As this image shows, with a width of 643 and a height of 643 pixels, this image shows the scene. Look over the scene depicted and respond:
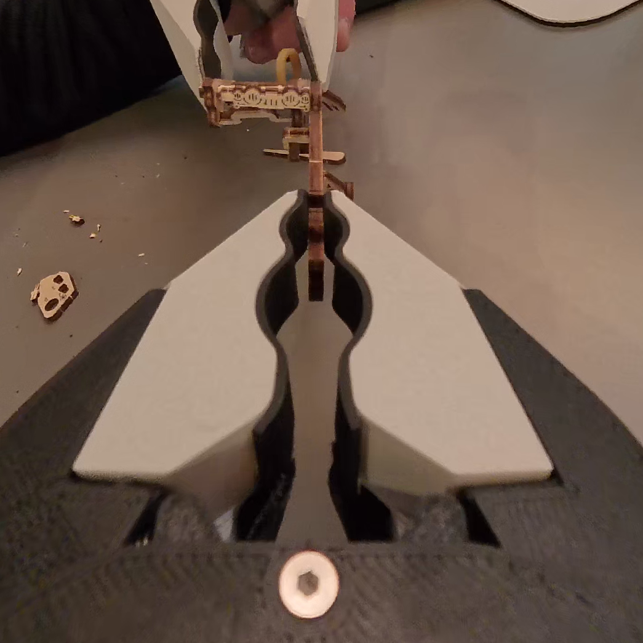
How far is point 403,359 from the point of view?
82 millimetres

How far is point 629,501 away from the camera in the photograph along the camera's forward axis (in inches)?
2.60

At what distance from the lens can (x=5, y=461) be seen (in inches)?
2.67

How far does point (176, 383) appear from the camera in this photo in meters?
0.078

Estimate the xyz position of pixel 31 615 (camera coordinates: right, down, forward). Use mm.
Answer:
(-28, 27, 52)

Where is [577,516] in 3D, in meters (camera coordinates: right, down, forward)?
(0.031, 0.022, 0.065)

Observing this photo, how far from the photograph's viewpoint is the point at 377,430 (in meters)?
0.073

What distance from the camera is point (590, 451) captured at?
71 millimetres

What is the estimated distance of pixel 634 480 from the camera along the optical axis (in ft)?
0.223

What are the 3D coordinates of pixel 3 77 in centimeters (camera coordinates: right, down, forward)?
(-22.9, -17.7, 32.8)

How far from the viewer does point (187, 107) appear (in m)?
0.340

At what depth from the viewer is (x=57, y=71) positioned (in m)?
0.329
